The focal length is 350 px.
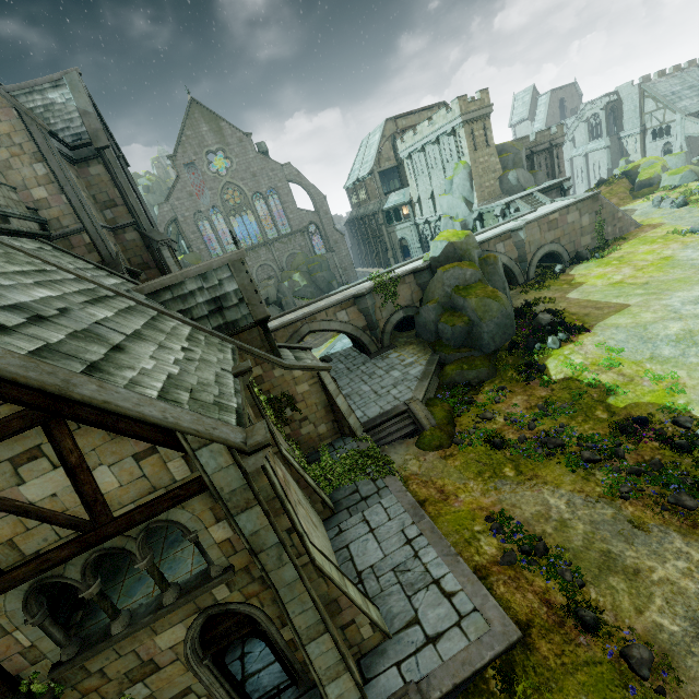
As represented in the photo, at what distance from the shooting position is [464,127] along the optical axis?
36.6 meters

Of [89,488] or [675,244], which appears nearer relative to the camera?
[89,488]

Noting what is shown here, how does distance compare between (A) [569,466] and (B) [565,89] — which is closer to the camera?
(A) [569,466]

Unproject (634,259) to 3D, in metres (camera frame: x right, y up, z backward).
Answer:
(21.69, 6.87, -26.64)

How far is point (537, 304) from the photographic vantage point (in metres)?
24.6

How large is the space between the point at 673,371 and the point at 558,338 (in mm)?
5074

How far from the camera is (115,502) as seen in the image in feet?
20.4

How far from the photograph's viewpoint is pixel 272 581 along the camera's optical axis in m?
7.45

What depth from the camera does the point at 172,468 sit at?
253 inches

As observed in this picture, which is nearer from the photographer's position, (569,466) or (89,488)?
(89,488)

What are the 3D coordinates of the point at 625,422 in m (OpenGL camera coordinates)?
(11.28, -2.97, -14.30)

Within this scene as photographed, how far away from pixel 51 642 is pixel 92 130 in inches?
880

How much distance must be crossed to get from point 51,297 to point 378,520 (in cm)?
1223

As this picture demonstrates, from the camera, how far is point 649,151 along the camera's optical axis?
59594 mm

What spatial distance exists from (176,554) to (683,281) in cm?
2877

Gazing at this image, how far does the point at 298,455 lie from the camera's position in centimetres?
1642

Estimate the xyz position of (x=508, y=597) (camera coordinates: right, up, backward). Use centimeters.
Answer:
(442, -690, -971)

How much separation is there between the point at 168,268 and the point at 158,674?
62.2ft

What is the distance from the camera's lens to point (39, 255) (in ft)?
41.7

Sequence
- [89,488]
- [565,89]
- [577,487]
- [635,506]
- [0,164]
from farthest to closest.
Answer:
[565,89] → [0,164] → [577,487] → [635,506] → [89,488]

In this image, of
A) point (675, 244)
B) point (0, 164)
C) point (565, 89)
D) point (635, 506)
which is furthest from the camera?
point (565, 89)

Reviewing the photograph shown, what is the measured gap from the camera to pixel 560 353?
18656 millimetres

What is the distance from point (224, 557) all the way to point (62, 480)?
3335mm
